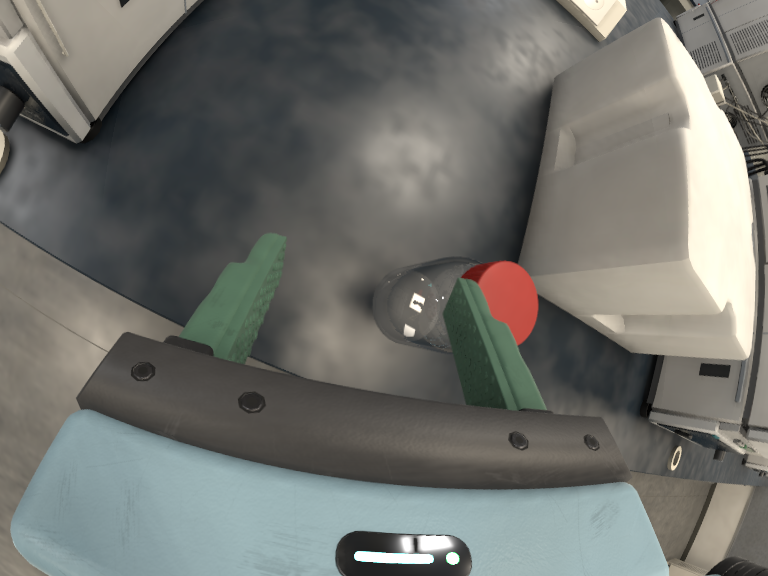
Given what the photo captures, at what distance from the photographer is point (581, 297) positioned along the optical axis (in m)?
0.349

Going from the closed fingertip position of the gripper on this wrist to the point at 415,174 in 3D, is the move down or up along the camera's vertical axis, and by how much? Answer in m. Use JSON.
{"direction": "up", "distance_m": 0.105}

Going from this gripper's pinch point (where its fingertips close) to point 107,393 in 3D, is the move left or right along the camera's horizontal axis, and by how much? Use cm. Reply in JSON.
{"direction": "left", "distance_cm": 3.9}

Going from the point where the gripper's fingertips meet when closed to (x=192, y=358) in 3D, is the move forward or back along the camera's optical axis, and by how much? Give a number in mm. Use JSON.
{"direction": "back", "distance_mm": 93}

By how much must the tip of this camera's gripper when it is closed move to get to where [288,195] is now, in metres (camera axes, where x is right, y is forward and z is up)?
(-0.074, 0.142, 0.073)

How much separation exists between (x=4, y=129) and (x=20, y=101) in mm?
21

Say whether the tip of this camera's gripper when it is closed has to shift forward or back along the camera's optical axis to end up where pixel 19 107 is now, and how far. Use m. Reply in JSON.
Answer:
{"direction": "back", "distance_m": 0.021}

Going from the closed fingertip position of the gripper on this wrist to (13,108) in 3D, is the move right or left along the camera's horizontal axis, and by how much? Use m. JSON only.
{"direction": "left", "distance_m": 0.236}

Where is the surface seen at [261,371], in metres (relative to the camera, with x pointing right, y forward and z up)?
(-0.022, 0.063, -0.015)

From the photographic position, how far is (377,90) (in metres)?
0.330

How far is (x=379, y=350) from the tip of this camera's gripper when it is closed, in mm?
176

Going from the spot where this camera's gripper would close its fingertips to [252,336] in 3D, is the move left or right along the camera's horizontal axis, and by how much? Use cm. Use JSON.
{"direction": "left", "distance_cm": 3.5}

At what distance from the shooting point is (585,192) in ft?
1.052

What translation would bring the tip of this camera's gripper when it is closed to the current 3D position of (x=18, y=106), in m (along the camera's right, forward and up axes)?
(-0.235, -0.022, 0.115)

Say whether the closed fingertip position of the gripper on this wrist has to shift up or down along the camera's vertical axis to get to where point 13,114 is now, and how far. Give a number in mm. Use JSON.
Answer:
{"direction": "up", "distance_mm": 110}

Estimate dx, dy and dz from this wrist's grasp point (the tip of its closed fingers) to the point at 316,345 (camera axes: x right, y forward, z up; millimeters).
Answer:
(-50, 145, -53)

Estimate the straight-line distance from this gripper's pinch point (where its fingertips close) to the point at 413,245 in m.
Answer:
0.190

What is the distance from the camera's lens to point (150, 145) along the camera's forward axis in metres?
0.249
